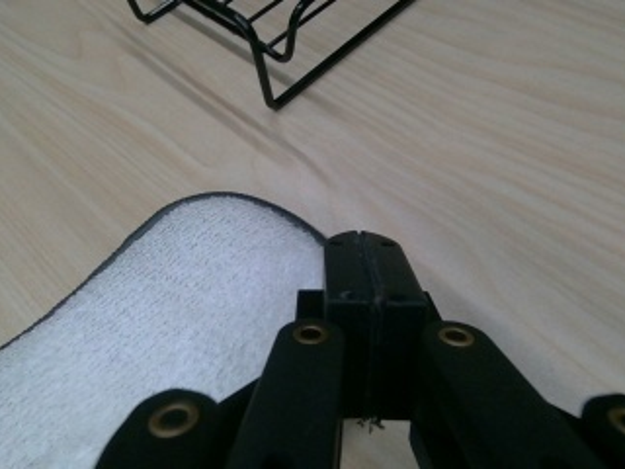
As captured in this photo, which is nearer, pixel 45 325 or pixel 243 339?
pixel 243 339

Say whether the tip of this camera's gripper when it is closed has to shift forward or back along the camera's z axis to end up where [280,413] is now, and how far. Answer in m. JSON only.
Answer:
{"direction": "back", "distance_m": 0.058}

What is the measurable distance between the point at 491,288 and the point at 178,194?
0.13 metres

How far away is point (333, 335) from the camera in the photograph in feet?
0.23

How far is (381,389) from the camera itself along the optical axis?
0.08 metres

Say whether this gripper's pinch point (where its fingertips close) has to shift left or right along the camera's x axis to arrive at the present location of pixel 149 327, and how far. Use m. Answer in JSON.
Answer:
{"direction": "left", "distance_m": 0.060}

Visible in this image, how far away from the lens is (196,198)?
0.17m

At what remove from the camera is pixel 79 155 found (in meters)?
0.19

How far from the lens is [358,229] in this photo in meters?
0.16

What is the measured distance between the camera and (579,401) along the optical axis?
12.7cm

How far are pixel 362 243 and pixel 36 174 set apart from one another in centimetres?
16.3

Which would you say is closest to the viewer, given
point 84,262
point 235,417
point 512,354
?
point 235,417

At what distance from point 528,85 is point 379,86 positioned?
0.07 meters

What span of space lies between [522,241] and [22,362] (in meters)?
0.17

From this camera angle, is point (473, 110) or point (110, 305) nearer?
point (110, 305)

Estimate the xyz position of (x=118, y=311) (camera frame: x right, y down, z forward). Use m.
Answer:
(-0.062, 0.024, 0.135)

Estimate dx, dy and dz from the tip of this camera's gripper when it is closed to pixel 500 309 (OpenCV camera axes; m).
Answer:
(0.054, 0.019, 0.030)

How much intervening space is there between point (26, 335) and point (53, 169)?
0.279 feet

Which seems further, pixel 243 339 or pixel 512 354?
pixel 512 354

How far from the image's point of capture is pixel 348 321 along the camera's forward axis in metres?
0.08

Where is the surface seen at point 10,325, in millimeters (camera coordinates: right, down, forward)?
(-112, 34, 157)

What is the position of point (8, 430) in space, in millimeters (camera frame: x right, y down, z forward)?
(-86, 56, 120)

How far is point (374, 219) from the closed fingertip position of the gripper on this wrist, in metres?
0.05

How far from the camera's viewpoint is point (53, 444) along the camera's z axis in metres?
0.12

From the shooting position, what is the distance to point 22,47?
9.25 inches

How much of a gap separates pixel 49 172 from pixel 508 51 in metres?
0.22

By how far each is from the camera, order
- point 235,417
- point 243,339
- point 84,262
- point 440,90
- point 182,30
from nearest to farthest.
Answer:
point 235,417
point 243,339
point 84,262
point 440,90
point 182,30
